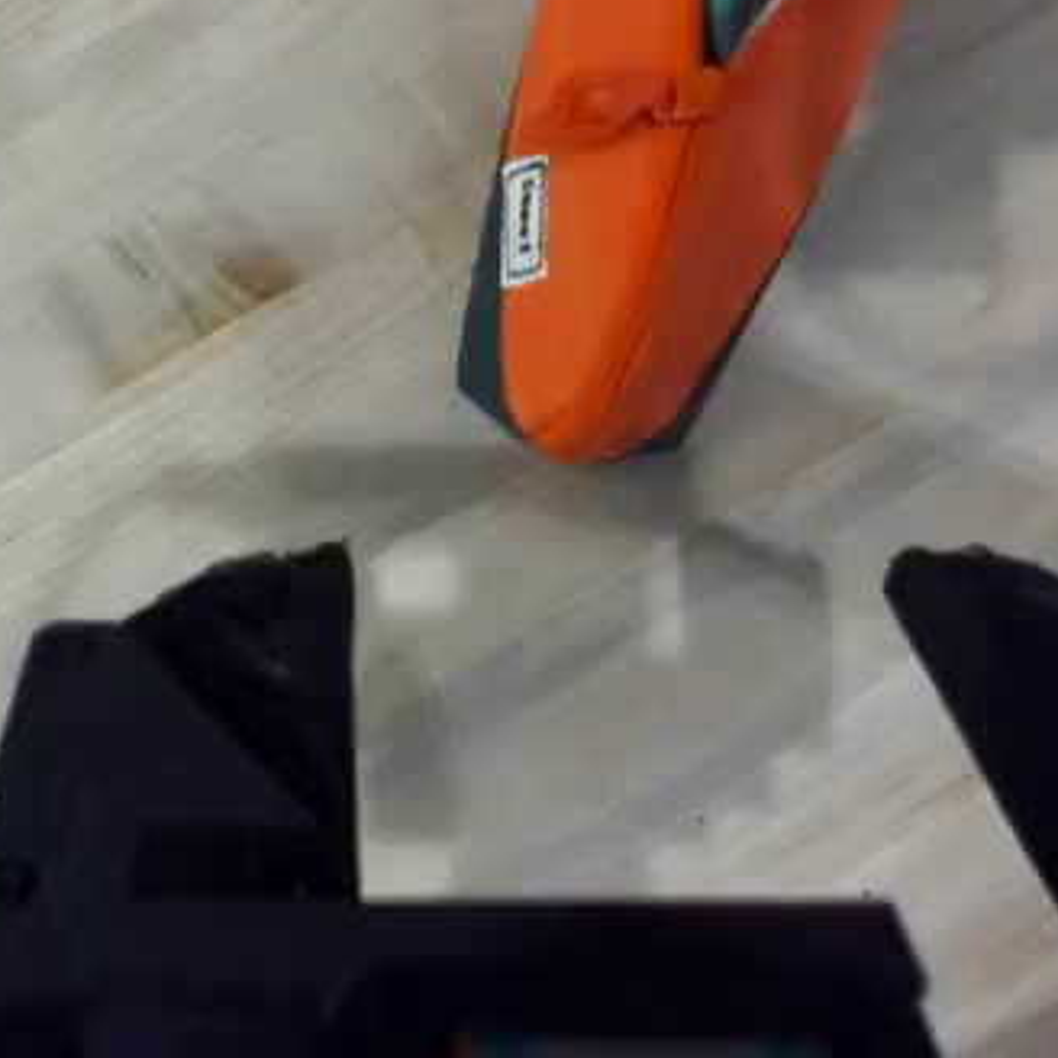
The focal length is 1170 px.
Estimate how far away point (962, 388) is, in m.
0.39
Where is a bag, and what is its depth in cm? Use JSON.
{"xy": [675, 172], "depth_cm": 29.7}
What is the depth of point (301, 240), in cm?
39.0
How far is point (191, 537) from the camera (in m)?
0.39
